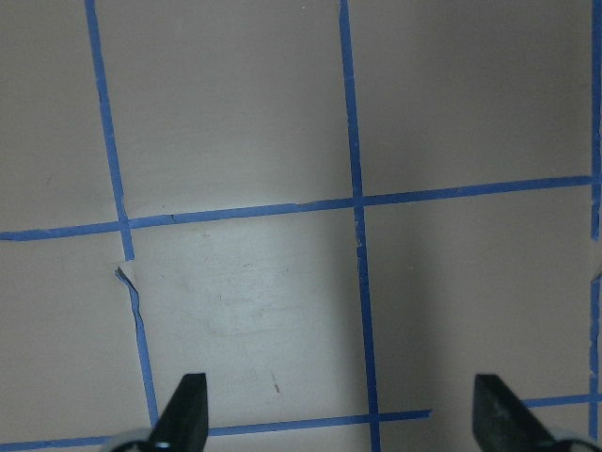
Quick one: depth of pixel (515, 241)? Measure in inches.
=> Depth: 17.7 in.
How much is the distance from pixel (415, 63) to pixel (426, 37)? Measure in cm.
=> It comes to 2.6 cm.
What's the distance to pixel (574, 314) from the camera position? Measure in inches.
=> 18.1 in from the camera.
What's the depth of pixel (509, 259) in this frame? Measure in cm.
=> That's 45.1 cm.
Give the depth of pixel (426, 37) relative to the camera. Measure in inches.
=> 16.4 in or so.
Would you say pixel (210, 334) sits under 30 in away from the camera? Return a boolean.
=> True
